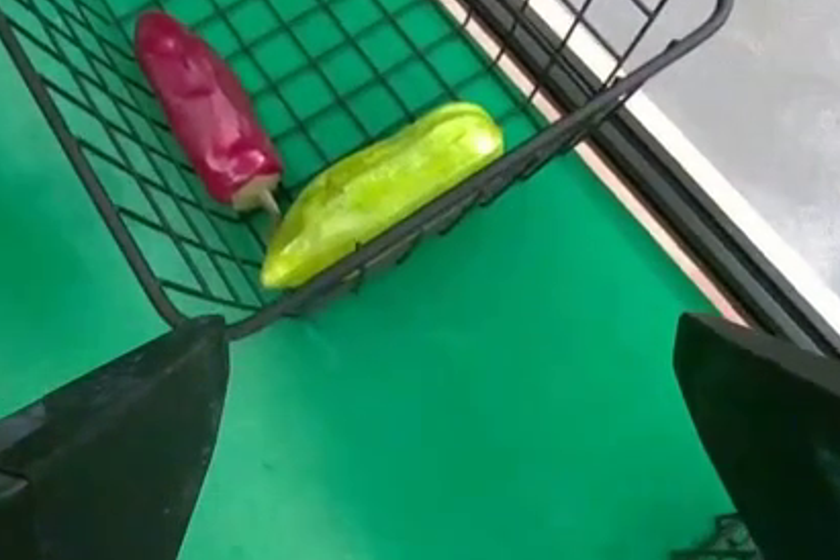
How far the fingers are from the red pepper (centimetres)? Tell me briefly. From the end effector fingertips to the red pepper it is 23.8 cm.
